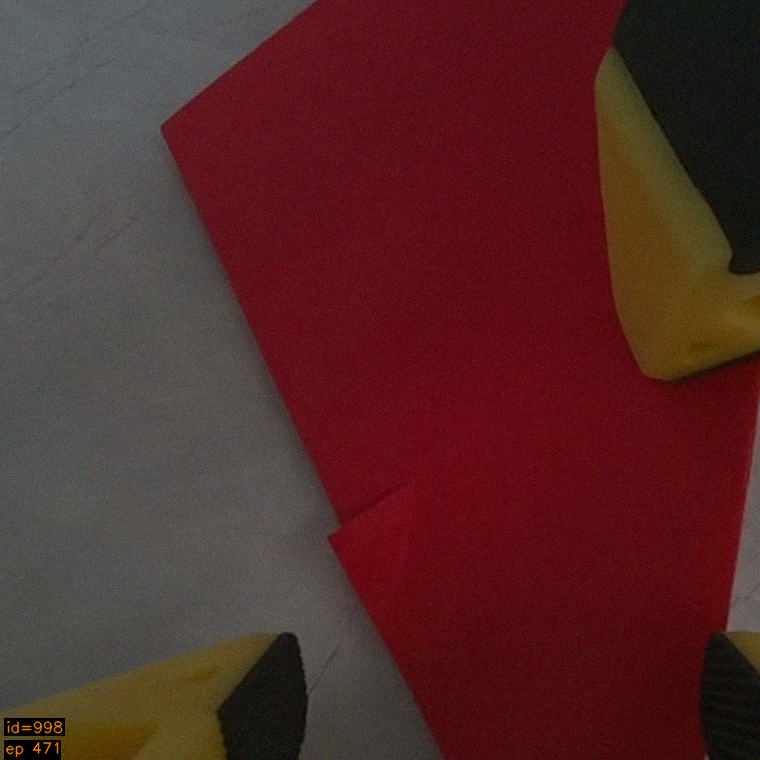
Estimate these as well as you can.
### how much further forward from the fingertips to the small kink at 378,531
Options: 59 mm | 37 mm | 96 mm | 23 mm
37 mm

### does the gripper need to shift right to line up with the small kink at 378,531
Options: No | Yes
No

